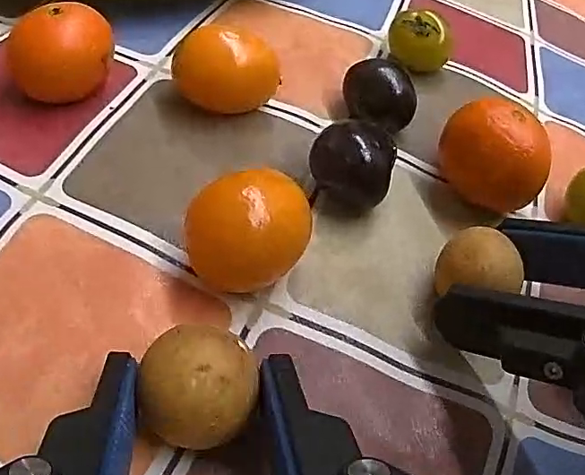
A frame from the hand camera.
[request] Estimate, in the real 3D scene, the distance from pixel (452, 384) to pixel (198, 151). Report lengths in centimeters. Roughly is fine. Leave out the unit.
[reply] 11
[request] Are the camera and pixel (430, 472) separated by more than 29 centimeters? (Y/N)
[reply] N
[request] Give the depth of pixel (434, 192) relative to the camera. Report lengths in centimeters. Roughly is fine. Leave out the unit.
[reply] 19
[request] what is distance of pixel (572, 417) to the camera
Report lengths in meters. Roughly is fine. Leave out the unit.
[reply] 0.14
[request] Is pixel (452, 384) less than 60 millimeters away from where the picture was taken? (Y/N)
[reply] N
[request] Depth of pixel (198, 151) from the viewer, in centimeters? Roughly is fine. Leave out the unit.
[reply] 18
